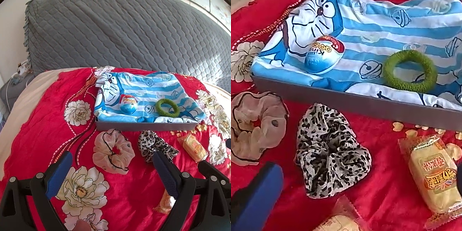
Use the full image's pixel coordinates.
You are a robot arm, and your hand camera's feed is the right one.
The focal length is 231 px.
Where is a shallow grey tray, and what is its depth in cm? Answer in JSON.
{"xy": [373, 105], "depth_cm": 26.8}
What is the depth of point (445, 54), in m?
0.35
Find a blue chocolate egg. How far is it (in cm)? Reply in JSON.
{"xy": [323, 55], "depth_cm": 30.6}
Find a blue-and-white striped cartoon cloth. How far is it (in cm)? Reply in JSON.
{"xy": [403, 28], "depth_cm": 40.5}
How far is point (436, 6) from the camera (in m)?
0.37
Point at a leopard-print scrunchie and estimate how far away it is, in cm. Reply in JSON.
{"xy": [332, 156], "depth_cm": 21.4}
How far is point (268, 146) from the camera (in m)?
0.23
